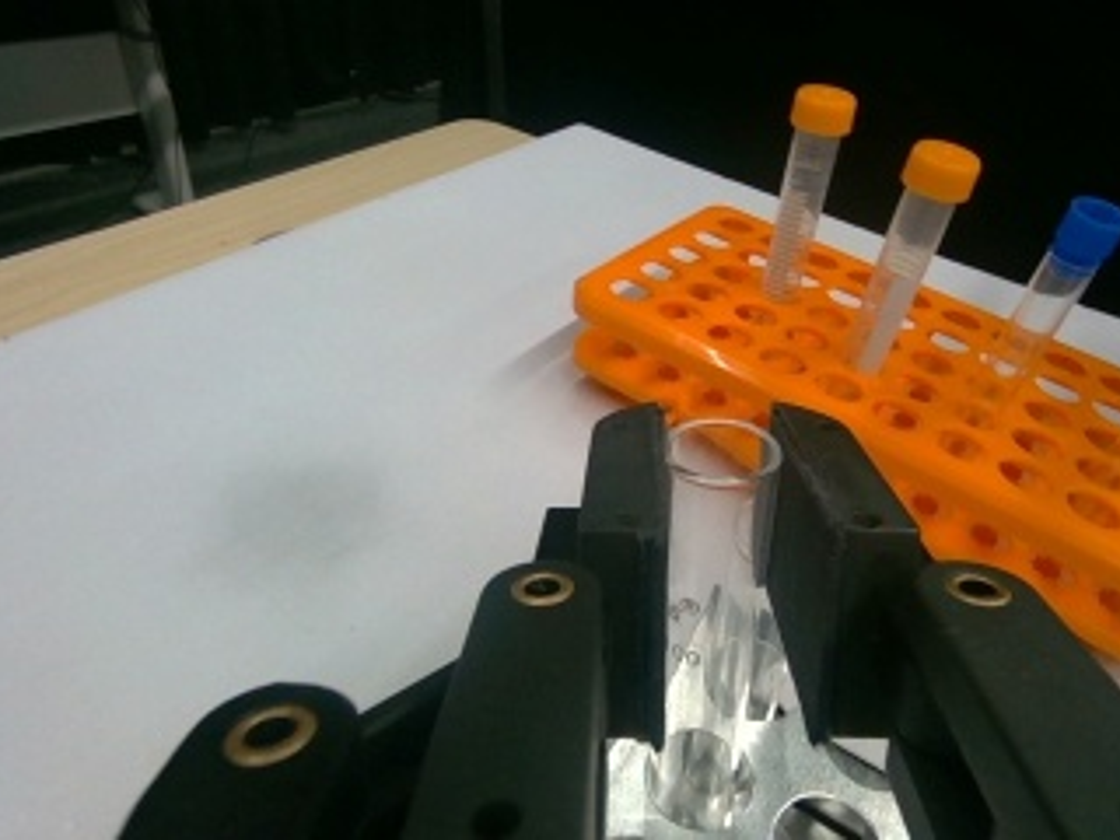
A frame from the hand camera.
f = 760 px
How wide is the blue cap at column 1093, row 225, for grasping purposes?
around 1.6 cm

Please give distance of the blue cap at column 1093, row 225 from the orange rack at column 1006, row 477.
around 8.6 cm

